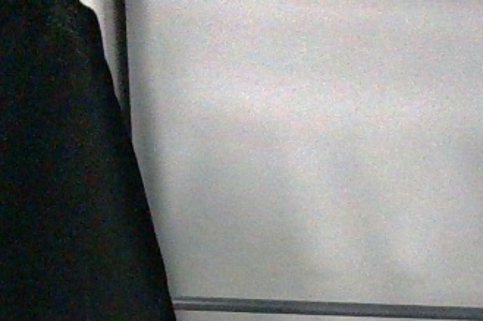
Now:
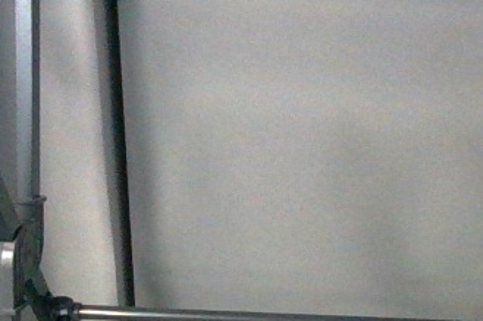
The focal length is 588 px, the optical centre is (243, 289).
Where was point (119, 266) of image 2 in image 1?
hidden
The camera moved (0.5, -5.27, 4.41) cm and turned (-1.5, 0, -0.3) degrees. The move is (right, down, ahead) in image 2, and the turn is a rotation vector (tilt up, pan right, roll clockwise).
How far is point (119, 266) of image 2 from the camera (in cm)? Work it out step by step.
Match in image 1: hidden, so can't triangulate
Depth ≈ 141.2 cm
